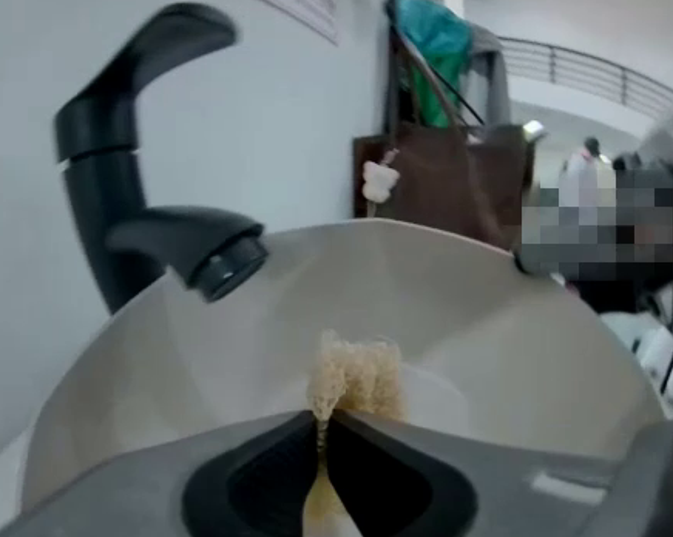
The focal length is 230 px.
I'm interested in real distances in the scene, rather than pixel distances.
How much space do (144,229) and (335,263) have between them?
12.0cm

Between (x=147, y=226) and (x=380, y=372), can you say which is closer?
(x=147, y=226)

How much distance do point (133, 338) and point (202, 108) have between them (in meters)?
0.23

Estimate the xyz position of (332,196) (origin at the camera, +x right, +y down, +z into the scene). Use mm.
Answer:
(-7, -143, 458)

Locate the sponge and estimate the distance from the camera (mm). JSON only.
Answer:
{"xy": [355, 378], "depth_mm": 113}

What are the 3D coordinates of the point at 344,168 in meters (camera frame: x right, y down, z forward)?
(0.019, -0.213, 0.483)

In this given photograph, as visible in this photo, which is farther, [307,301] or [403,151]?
[403,151]

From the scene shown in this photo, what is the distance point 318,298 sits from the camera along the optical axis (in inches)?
6.44

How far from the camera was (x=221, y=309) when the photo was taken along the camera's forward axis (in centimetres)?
12.5

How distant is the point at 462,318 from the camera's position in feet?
0.54

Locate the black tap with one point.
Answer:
(108, 193)

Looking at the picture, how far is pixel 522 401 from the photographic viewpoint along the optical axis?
0.12 metres

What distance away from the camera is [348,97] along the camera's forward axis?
17.13 inches

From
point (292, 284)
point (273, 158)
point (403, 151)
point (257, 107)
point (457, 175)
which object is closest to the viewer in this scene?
point (292, 284)

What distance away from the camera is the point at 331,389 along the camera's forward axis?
0.10 m

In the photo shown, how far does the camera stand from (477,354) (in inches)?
6.05

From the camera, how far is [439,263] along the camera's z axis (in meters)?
0.17

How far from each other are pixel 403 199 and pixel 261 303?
1.328 feet
